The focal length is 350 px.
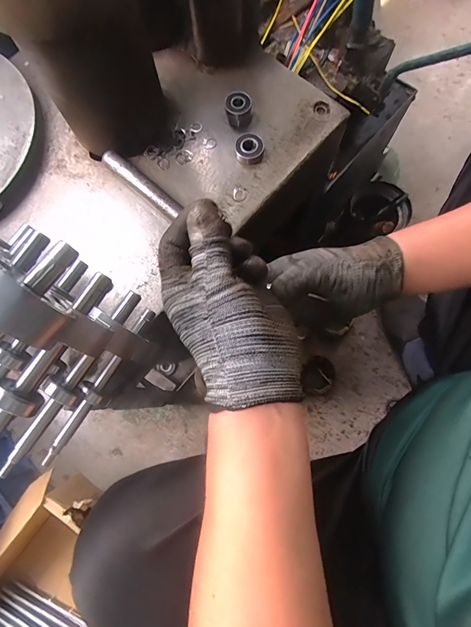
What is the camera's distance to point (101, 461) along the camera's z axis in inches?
28.97

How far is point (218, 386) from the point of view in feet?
0.73

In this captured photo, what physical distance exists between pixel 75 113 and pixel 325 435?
2.300ft

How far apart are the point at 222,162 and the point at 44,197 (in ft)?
0.67

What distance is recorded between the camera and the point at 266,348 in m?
0.22

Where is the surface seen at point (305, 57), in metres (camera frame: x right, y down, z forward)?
(0.103, -0.379, 0.517)

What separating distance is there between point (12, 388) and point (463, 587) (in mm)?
308

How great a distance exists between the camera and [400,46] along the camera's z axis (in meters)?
1.07

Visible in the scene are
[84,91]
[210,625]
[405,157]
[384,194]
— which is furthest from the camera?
[405,157]

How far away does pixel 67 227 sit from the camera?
38.7 cm

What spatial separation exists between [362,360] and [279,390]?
617mm

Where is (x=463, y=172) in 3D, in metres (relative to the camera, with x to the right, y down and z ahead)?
(0.274, -0.170, 0.420)

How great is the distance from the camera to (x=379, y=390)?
0.76 metres

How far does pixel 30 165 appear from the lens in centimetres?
40.3

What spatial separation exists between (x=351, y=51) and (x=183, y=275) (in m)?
0.48

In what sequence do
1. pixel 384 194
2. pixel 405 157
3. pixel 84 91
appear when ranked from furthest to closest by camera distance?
pixel 405 157
pixel 384 194
pixel 84 91

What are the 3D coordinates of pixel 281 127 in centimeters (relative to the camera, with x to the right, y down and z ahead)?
(5.4, -21.9, 41.1)

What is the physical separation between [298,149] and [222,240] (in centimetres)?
23.6

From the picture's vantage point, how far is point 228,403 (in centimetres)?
21.7

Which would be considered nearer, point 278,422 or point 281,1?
point 278,422

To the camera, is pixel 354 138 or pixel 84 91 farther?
pixel 354 138

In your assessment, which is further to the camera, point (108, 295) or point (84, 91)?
point (108, 295)

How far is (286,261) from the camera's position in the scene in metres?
0.33
